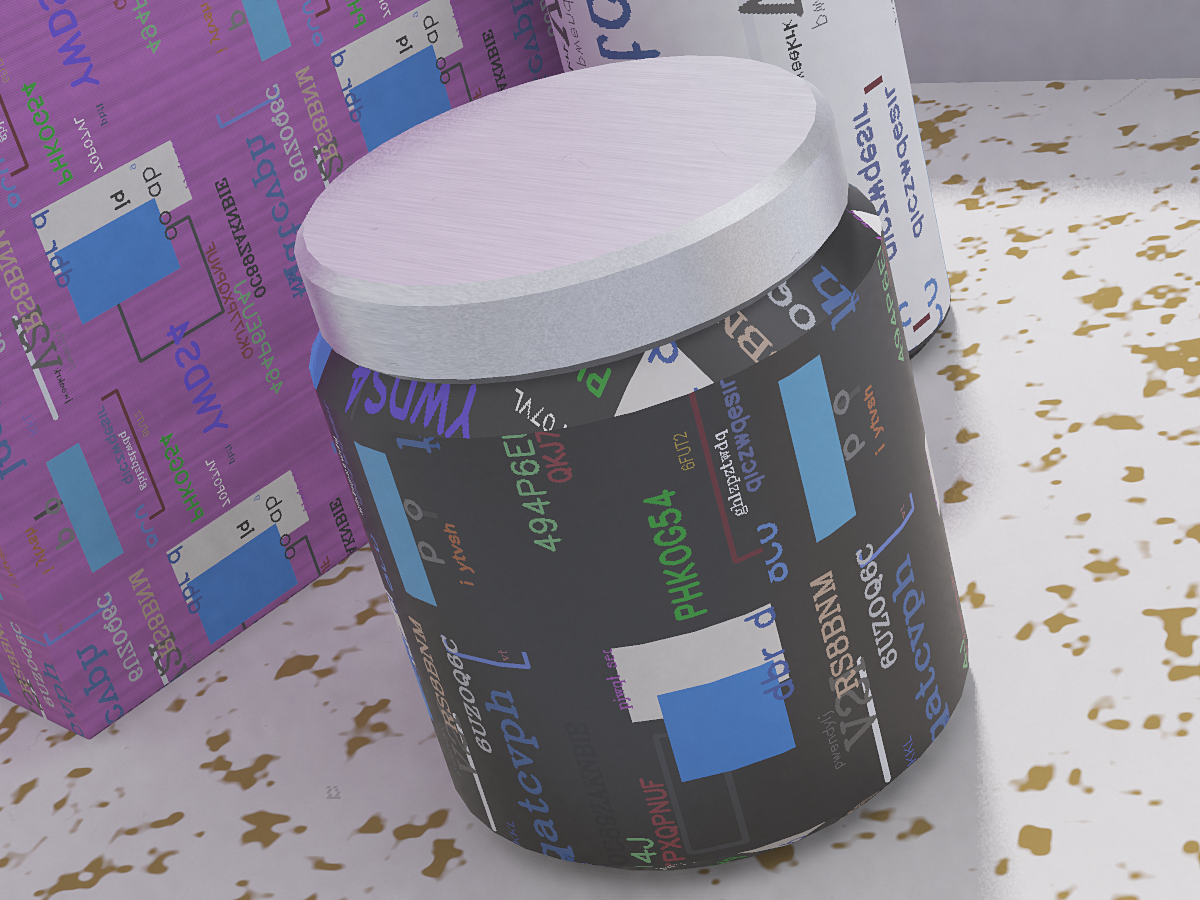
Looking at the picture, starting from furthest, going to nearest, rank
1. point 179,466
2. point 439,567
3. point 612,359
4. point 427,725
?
1. point 179,466
2. point 427,725
3. point 439,567
4. point 612,359

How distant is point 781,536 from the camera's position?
12.05 inches

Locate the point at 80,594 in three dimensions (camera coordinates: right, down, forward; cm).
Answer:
(-9.3, 2.6, 40.1)

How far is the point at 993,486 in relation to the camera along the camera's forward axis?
40.7 cm

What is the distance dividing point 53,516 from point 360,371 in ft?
0.345

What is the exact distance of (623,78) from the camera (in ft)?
1.129

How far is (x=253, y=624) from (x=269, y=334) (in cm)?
5.6

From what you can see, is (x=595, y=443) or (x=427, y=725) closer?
(x=595, y=443)

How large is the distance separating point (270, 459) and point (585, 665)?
5.19 inches

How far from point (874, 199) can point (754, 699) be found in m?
0.148

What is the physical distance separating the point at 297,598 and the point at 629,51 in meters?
0.122

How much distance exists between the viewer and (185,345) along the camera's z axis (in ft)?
1.336

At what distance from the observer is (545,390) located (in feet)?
0.967

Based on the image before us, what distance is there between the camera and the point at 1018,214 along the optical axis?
50.4 centimetres

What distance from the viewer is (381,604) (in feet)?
1.395

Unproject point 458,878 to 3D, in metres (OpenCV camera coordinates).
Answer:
(-0.022, 0.066, 0.347)

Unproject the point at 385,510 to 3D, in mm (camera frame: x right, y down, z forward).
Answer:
(-30, 9, 317)

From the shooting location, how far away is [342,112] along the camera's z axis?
423 mm

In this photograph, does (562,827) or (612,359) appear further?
(562,827)

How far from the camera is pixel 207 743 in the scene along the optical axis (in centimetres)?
39.8

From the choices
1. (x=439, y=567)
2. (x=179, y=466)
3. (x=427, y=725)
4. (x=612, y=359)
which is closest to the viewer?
(x=612, y=359)

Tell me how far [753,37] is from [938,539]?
4.62 inches

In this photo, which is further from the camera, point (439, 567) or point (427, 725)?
point (427, 725)
